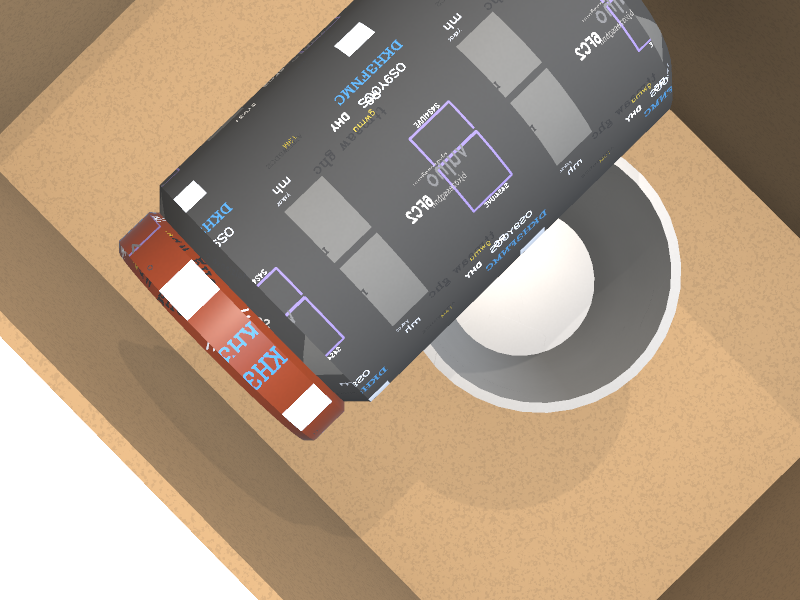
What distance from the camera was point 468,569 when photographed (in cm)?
48.5

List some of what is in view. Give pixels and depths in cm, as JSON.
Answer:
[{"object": "jar", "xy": [391, 185], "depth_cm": 32.2}]

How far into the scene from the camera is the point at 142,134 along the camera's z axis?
49.1cm

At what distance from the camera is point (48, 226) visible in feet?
1.577

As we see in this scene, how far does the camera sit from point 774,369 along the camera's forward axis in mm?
485

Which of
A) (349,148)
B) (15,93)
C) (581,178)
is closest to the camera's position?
(349,148)

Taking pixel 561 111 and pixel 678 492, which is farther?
pixel 678 492

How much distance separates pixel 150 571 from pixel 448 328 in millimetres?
146

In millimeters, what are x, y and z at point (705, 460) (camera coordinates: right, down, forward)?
(111, 59, 484)

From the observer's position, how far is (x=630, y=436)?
1.591 ft

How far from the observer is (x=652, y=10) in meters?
0.416

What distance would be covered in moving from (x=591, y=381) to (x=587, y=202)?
68mm

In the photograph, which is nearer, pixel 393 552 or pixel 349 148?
pixel 349 148

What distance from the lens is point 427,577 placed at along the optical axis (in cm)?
48.5

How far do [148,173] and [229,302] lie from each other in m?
0.182

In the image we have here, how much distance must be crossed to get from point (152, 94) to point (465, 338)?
0.147 meters

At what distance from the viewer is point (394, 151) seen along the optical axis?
0.322 meters

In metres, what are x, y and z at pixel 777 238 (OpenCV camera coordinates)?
(0.138, -0.023, 0.486)
